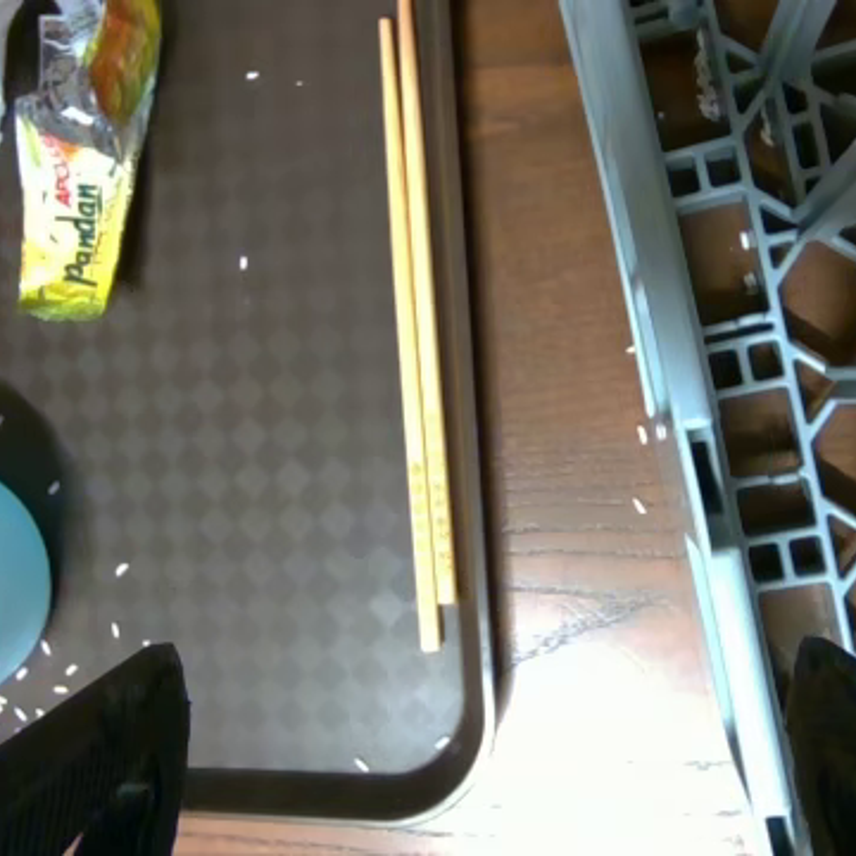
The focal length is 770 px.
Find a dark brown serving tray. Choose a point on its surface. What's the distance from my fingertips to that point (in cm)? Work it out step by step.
Where the fingertips would meet: pixel (492, 707), depth ≈ 9.5 cm
Dark brown serving tray: pixel (181, 424), depth ≈ 31.5 cm
Forward = object depth - fingertip depth = 31.5 - 9.5 = 22.0 cm
Right of the fingertips ≈ -12.8 cm
Down from the fingertips ≈ -3.5 cm
Straight-line distance = √(forward² + right² + down²) = √(22.0² + (-12.8)² + (-3.5)²) = 25.7 cm
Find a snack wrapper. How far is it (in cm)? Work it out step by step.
Location: (82, 120)
Opposite edges: (17, 146), (137, 166)
Apparent size = √((137 - 17)² + (166 - 146)²) = 122 px
Actual size ≈ 4.5 cm
Depth = focal length · actual size / apparent size = 770 · 4.5 / 122 = 28.4 cm
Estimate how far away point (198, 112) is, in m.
0.308
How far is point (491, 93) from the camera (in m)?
0.289
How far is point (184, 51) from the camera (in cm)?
30.9
